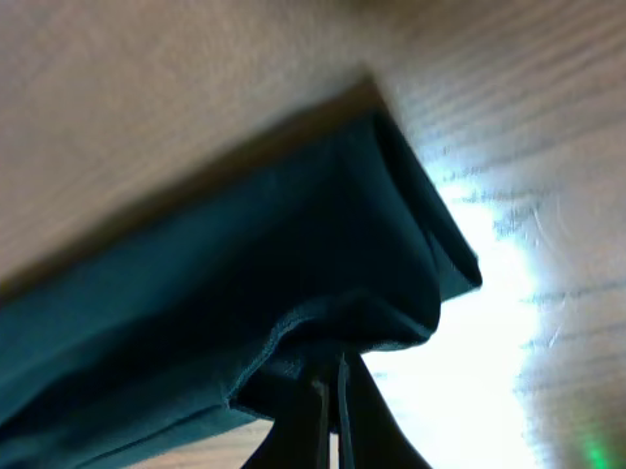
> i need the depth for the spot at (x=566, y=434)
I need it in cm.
Depth: 20.9 centimetres.
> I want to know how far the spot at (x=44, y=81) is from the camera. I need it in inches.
Its depth is about 7.2 inches.
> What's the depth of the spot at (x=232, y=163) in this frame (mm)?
I'd estimate 181 millimetres.
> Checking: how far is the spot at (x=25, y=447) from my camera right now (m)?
Close to 0.289 metres.
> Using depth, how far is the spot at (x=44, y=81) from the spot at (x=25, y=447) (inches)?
roughly 9.7 inches
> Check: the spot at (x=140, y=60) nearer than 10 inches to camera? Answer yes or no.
yes
